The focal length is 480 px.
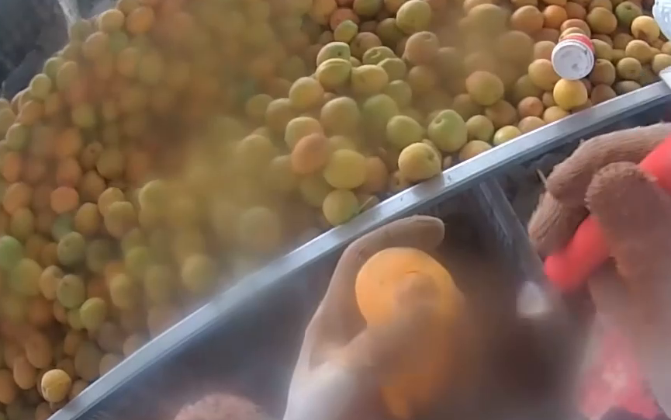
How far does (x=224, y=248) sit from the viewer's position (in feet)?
1.948

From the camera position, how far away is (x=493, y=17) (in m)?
0.658

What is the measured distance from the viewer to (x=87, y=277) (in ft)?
2.106

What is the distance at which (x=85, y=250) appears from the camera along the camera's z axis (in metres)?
0.658

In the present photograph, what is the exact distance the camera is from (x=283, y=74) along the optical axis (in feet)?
2.453

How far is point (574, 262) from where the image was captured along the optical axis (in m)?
0.178

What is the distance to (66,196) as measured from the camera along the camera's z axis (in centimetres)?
66.6
